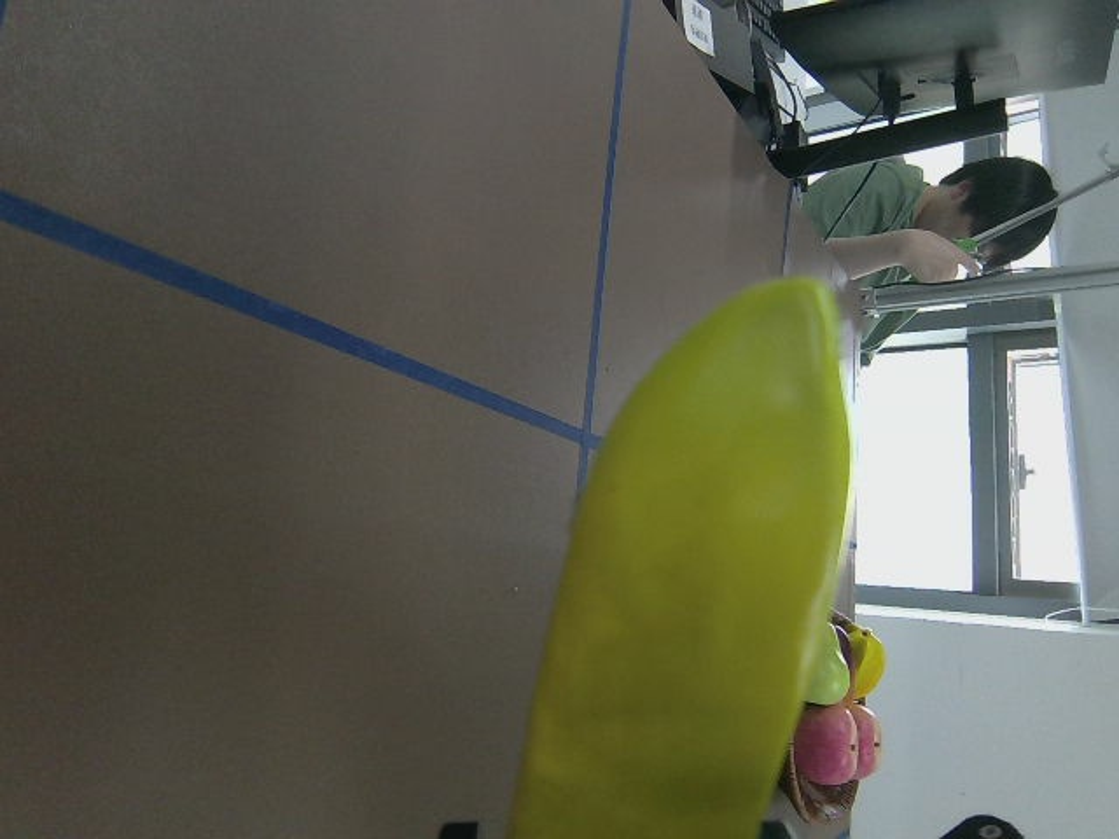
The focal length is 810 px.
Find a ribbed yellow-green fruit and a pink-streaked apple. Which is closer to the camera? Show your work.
Ribbed yellow-green fruit: pixel (693, 602), depth ~ 12.5 cm
Pink-streaked apple: pixel (826, 741), depth ~ 84.4 cm
Comparison: 12.5 < 84.4
Answer: ribbed yellow-green fruit
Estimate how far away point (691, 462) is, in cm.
12.8
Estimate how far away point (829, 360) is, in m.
0.139
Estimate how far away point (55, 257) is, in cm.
27.9
